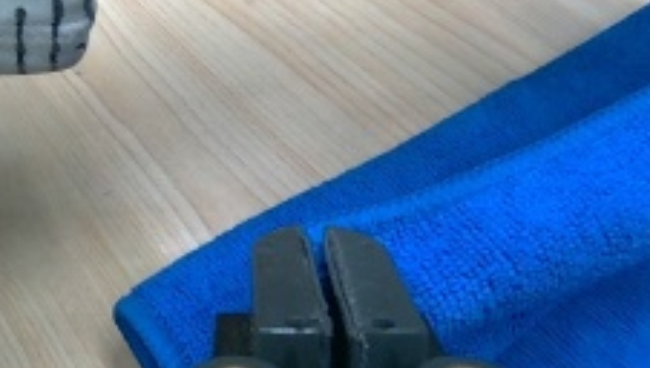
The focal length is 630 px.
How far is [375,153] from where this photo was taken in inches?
8.42

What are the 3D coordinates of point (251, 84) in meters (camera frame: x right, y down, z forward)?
(-0.028, -0.036, 0.234)

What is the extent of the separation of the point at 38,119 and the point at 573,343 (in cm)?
18.7

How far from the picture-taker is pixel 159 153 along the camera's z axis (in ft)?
0.69

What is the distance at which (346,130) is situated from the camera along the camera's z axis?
0.22 metres

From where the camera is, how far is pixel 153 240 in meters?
0.19

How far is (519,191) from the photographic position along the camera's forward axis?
13.1 centimetres

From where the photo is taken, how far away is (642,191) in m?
0.13

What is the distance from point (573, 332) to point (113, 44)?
0.19 meters

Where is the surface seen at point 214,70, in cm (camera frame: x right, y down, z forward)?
(-4.3, -4.3, 23.9)

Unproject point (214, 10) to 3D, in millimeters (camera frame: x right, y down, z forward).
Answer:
(-47, -72, 264)

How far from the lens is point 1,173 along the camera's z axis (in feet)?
0.66

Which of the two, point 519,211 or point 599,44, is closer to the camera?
point 519,211

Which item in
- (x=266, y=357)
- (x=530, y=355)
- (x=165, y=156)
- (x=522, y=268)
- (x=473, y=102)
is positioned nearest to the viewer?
(x=266, y=357)

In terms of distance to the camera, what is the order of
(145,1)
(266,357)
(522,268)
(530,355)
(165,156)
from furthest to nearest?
1. (145,1)
2. (165,156)
3. (530,355)
4. (522,268)
5. (266,357)

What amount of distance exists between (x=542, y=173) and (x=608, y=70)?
4.75 inches

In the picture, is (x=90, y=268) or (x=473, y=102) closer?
(x=90, y=268)

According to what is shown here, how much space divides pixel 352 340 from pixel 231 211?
12.3 centimetres

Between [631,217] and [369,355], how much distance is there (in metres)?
0.08

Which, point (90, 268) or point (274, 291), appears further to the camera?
point (90, 268)

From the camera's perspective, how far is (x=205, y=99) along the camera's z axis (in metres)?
0.23

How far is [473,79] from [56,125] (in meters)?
0.15

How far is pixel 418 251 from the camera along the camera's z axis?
4.56 inches
